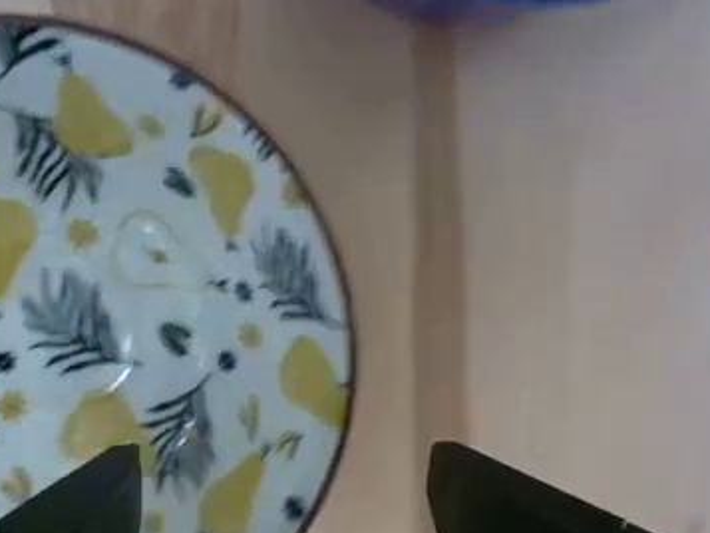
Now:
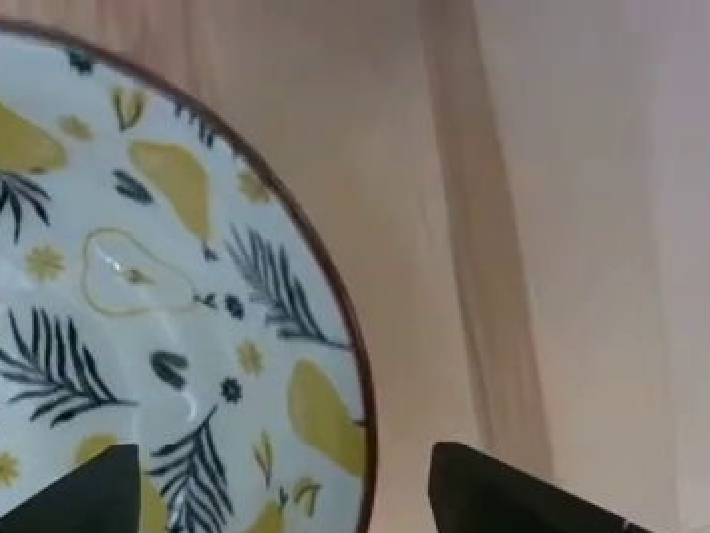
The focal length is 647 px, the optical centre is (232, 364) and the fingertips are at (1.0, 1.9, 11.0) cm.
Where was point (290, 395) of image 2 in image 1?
[284, 364]
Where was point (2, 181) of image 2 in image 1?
[68, 159]
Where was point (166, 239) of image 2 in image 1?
[195, 229]
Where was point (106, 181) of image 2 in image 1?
[158, 174]
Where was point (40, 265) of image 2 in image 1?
[79, 234]
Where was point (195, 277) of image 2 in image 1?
[213, 264]
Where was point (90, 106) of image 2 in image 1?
[172, 113]
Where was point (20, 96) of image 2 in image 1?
[117, 95]
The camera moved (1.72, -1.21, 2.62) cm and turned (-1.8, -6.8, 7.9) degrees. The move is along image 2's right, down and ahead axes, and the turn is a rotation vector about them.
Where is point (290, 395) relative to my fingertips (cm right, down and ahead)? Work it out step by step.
In image 1: (284, 364)
Lens distortion: small
Without the rotation = (284, 364) rotated by (1.8, 6.8, -7.9) degrees = (360, 331)
Shift in x = 360 - 290 = 70 px
Pixels from centre = 360 - 232 = 128 px
Depth = (focal length * move right - pixels from centre * move ahead) / shift = (647 * 1.72 - 128 * 2.62) / 70 = (1112.84 - 335.36) / 70 = 777.48 / 70 = 11.1 cm
Right of the camera = (x - centre x) * depth / focal length = (290 - 232) * 11.1 / 647 = 1.0 cm
Down from the camera = (y - centre y) * depth / focal length = (395 - 364) * 11.1 / 647 = 0.5 cm
From the fingertips = (right, down, depth) - fingertips = (1.0, 0.5, 11.1) - (1.0, 1.9, 11.0) = (0.0, -1.4, 0.1) cm
Between the fingers? maybe
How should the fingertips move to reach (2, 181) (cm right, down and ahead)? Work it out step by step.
In image 1: (68, 159)
Lens distortion: small
Without the rotation = (68, 159) rotated by (1.8, 6.8, -7.9) degrees = (119, 161)
Shift in x = 119 - 2 = 117 px
Pixels from centre = 119 - 232 = -113 px
Depth = (focal length * move right - pixels from centre * move ahead) / shift = (647 * 1.72 - (-113) * 2.62) / 117 = (1112.84 - (-296.06)) / 117 = 1408.9 / 117 = 12.0 cm
Right of the camera = (x - centre x) * depth / focal length = (2 - 232) * 12.0 / 647 = -4.3 cm
Down from the camera = (y - centre y) * depth / focal length = (181 - 364) * 12.0 / 647 = -3.4 cm
From the fingertips = (right, down, depth) - fingertips = (-4.3, -3.4, 12.0) - (1.0, 1.9, 11.0) = (-5.3, -5.3, 1.0) cm
Between the fingers? no
